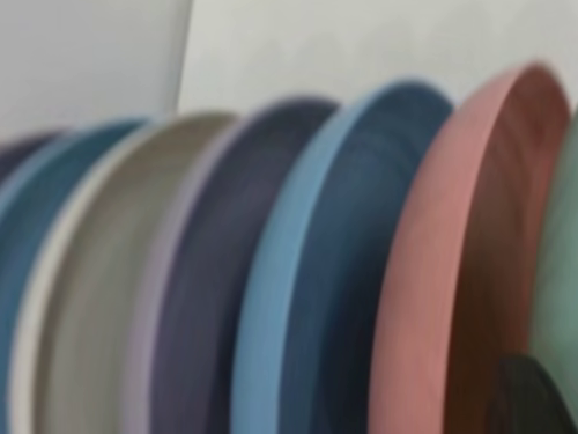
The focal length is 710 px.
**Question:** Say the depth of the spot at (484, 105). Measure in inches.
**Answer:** Estimated at 6.7 in.

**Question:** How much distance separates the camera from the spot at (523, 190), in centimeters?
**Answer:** Depth: 26.6 cm.

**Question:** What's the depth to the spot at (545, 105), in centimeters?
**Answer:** Around 24.4 cm.

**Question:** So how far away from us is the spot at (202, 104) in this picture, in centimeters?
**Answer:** Estimated at 44.0 cm.

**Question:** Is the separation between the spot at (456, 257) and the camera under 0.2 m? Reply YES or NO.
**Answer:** YES.

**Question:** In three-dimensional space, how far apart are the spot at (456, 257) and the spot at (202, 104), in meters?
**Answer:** Around 0.320 m, point to point.

